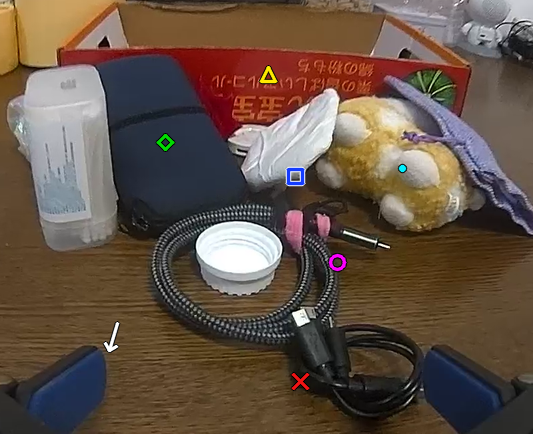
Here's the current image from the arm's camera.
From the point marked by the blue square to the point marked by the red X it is 12 cm.
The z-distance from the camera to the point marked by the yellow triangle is 36 cm.
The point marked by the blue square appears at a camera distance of 27 cm.
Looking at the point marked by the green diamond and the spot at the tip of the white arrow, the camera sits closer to the spot at the tip of the white arrow.
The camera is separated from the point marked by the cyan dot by 27 cm.
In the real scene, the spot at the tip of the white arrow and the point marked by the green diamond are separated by 13 cm, point to point.
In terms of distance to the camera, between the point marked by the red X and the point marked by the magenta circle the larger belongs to the point marked by the magenta circle.
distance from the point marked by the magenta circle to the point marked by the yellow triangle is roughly 17 cm
